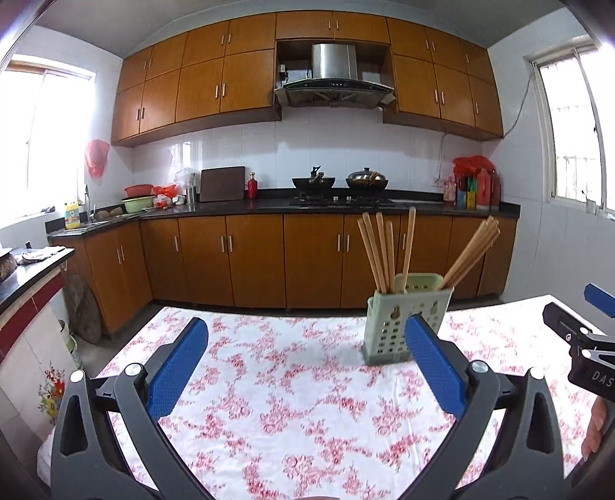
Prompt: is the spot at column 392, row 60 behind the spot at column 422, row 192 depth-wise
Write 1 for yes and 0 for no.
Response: 0

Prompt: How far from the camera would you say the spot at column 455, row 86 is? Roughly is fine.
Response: 1.3 m

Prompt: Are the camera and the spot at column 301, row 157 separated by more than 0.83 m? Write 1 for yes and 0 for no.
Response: 1

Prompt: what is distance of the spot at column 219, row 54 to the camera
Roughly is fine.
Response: 1.3 m

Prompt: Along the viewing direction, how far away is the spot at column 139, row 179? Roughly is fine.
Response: 1.9 m

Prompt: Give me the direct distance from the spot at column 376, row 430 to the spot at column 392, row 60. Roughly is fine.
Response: 2.1 m

